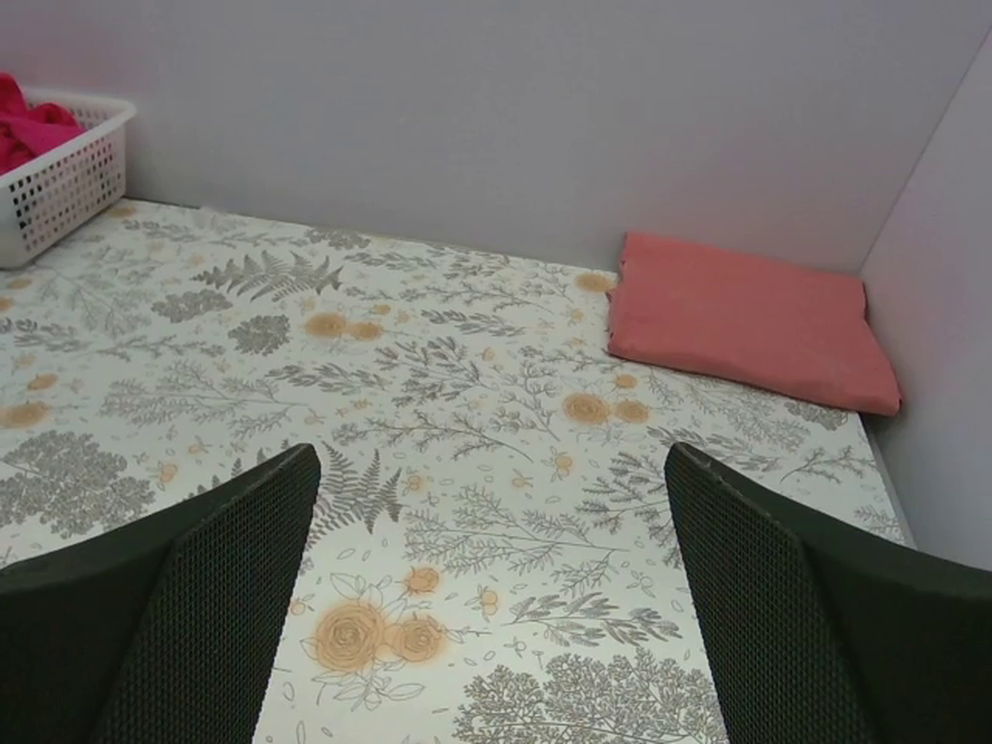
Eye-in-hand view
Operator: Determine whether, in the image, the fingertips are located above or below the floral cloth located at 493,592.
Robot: above
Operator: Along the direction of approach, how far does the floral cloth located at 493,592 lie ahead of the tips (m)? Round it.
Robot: 0.07 m
